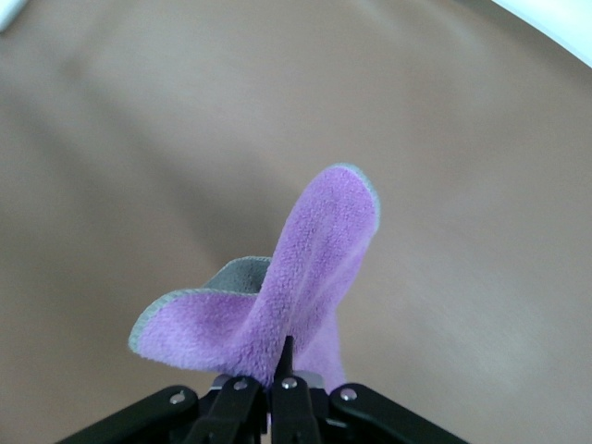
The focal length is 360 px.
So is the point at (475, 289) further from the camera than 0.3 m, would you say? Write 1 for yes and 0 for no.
1
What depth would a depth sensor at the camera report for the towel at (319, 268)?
0.164 m
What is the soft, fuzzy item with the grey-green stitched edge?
It is a purple cloth, like a small towel or cleaning cloth.
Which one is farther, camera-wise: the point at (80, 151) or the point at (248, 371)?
the point at (80, 151)
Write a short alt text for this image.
A black gripper pinches a folded purple cloth with a grey-green border above a plain beige surface.
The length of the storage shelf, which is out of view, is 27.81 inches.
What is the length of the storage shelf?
27.81 inches
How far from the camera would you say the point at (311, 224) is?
0.164 m
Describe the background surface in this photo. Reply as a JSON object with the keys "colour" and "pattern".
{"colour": "beige", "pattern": "plain"}
